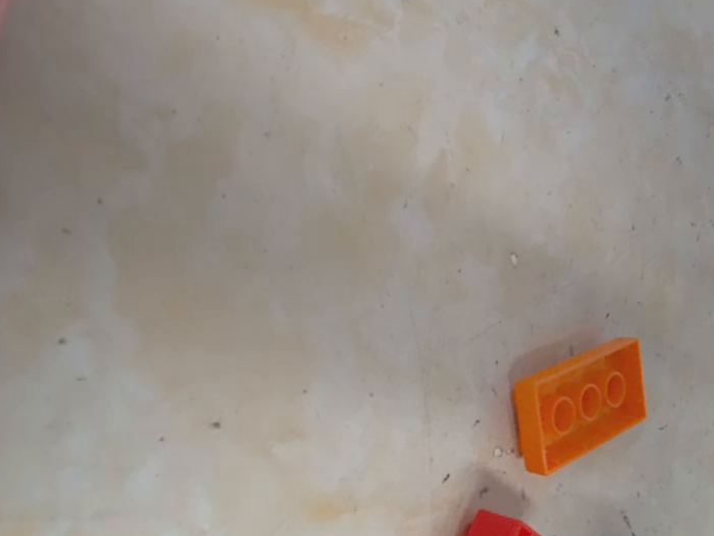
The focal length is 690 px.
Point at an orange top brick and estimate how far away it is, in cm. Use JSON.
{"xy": [582, 401], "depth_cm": 25.8}
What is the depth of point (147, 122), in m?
0.163
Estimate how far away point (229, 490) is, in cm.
18.0
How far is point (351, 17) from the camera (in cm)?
19.7
